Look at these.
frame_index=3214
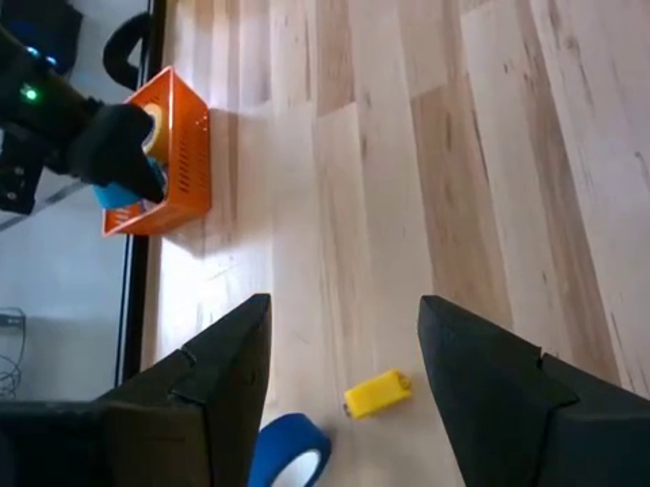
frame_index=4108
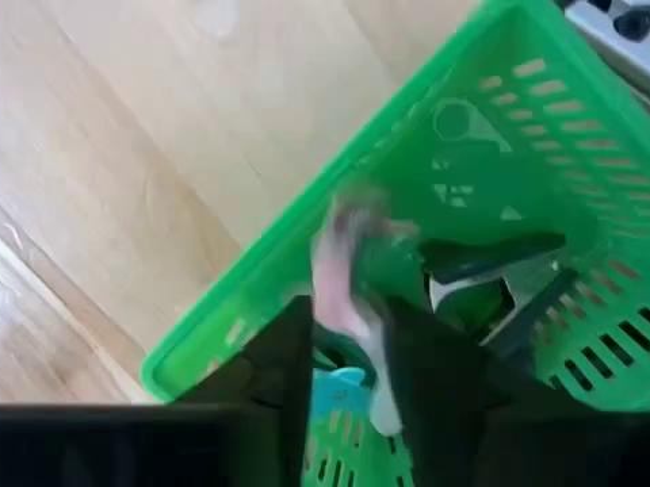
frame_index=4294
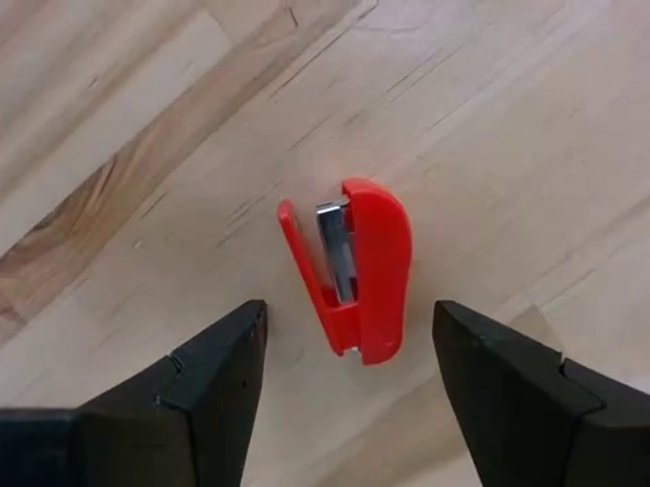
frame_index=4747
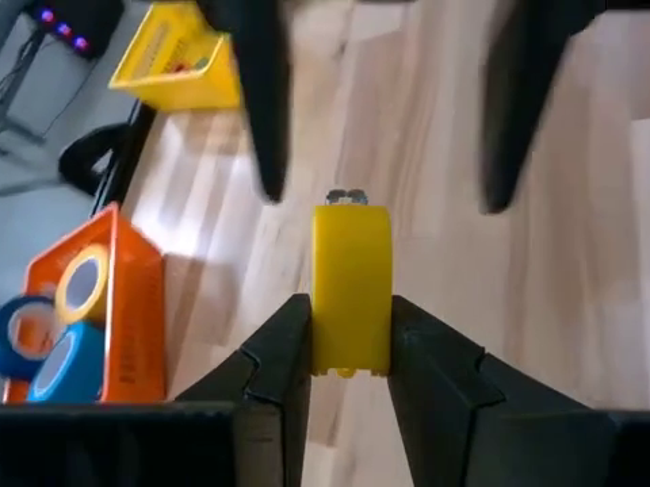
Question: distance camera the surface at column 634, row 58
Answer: Close to 227 millimeters.

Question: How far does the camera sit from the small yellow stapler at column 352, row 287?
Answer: About 92 millimeters.

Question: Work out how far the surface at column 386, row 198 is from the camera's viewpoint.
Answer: The depth is 272 millimeters.

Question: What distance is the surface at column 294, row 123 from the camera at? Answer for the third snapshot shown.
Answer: 97 millimeters.

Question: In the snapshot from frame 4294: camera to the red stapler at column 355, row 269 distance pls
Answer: Depth: 92 millimeters.

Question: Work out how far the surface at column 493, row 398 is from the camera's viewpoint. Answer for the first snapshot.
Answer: 73 millimeters.

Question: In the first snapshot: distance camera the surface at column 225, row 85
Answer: Roughly 464 millimeters from the viewpoint.

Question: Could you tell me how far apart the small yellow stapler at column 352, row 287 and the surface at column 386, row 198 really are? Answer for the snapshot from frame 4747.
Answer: Best guess: 186 millimeters.

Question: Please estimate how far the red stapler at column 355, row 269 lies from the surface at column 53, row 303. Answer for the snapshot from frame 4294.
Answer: Somewhere around 73 millimeters.

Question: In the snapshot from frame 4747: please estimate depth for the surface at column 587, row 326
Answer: Roughly 192 millimeters.

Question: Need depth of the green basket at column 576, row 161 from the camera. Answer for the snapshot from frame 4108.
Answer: It's 139 millimeters away.

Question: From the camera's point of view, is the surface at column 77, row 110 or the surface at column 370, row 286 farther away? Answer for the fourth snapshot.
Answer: That's the surface at column 77, row 110.

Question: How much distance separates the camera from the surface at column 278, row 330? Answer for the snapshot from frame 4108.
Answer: Its depth is about 83 millimeters.

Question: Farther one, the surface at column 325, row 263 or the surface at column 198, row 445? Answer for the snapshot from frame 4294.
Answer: The surface at column 325, row 263, by depth.

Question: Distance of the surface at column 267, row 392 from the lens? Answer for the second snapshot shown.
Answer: Close to 62 millimeters.

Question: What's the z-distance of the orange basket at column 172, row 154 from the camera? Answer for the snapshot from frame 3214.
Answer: About 402 millimeters from the camera.

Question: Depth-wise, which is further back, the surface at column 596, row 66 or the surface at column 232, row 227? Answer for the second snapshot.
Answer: Farther: the surface at column 232, row 227

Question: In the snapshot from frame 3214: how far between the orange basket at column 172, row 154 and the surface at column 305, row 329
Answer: Around 207 millimeters.

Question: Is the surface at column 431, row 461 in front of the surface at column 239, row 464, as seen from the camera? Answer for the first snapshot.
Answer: nope

